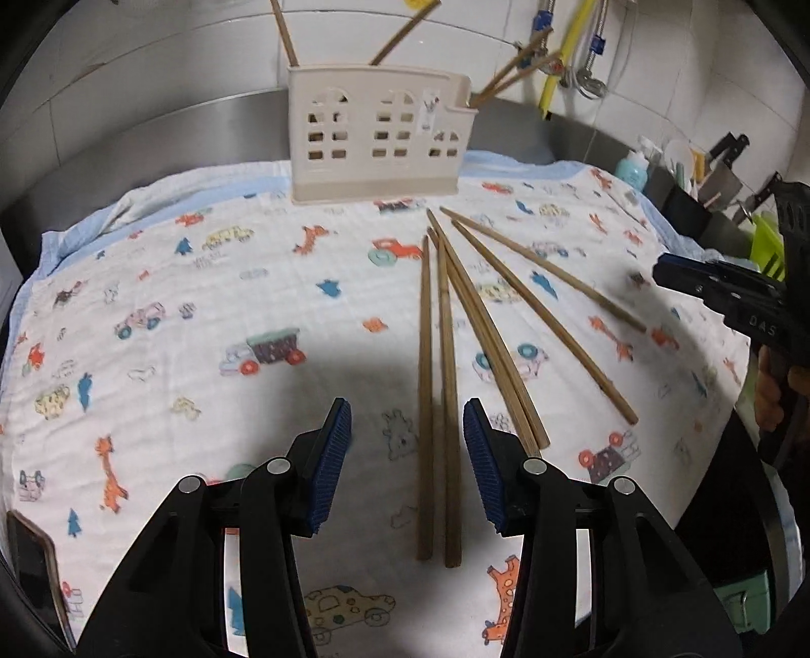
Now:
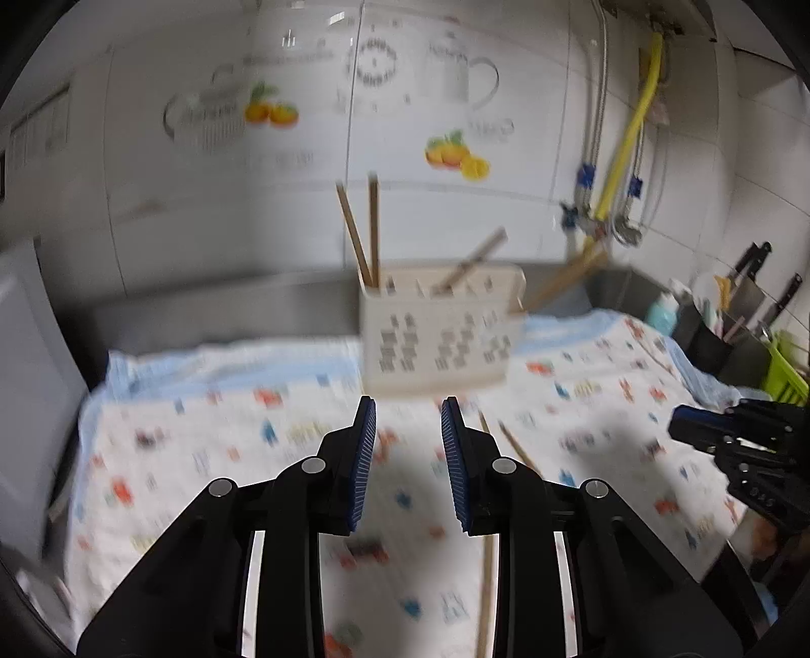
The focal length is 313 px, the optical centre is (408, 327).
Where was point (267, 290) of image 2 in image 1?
[195, 114]
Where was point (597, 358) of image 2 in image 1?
[562, 193]
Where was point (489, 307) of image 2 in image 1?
[432, 92]
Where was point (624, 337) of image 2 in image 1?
[591, 186]
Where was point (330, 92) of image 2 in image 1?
out of view
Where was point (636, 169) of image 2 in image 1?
[598, 30]
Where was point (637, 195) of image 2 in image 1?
[599, 53]
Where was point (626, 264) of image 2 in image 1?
[591, 123]
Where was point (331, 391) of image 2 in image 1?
[257, 201]
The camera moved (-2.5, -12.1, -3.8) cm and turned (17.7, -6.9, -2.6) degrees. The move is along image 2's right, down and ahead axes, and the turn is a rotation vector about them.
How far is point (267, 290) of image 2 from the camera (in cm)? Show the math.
Match in image 1: (195, 114)
Lens distortion: too large to triangulate
Depth by eye ~ 35.6 cm
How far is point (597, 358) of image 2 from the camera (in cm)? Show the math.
Match in image 1: (562, 193)
Lens distortion: too large to triangulate
Depth by eye ~ 46.9 cm
